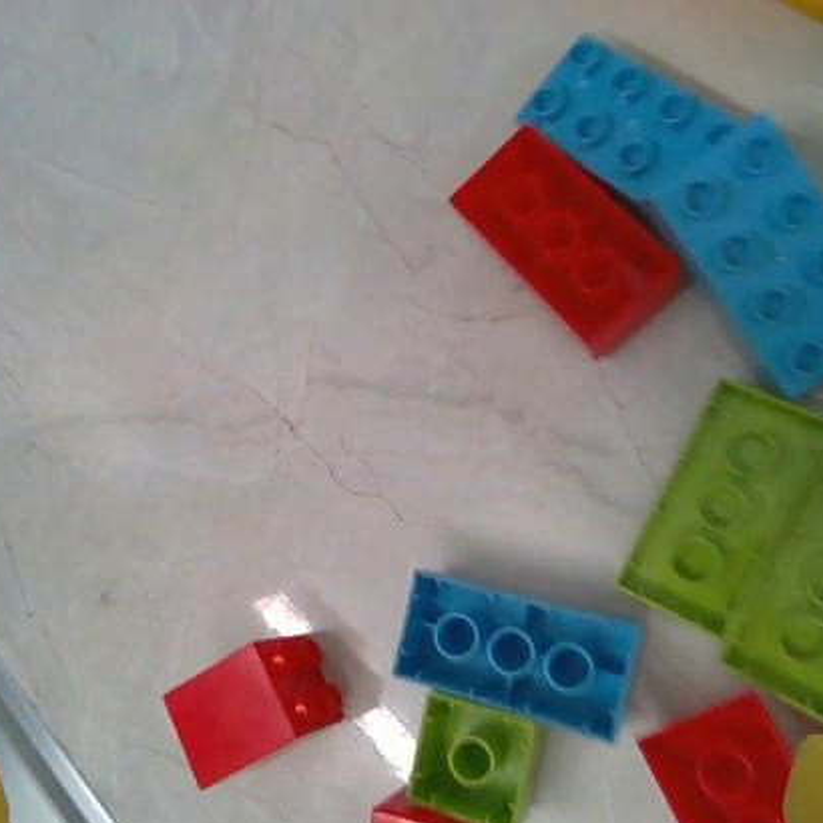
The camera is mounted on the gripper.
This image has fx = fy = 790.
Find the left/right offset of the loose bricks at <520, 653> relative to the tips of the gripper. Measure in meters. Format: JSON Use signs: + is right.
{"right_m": 0.037}
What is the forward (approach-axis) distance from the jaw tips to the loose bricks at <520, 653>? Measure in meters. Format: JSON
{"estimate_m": 0.108}
